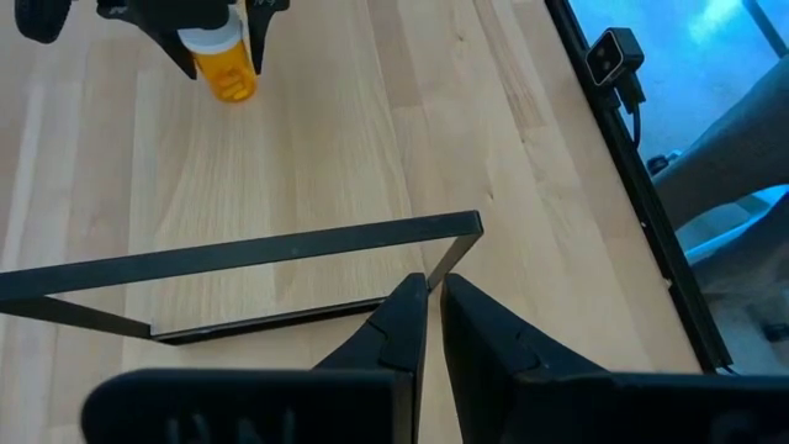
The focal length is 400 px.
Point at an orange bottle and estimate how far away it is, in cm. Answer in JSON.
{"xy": [217, 48], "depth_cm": 28.7}
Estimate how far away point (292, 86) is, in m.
0.358
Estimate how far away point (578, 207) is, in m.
0.395
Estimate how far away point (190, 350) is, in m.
0.310
